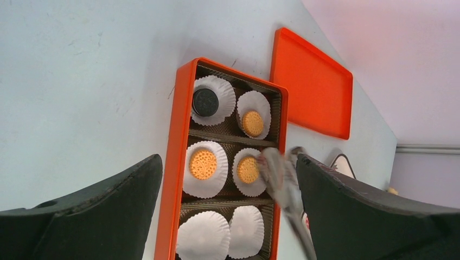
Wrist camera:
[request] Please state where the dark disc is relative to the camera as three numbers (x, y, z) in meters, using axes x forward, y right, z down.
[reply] (0.377, -0.042, -0.046)
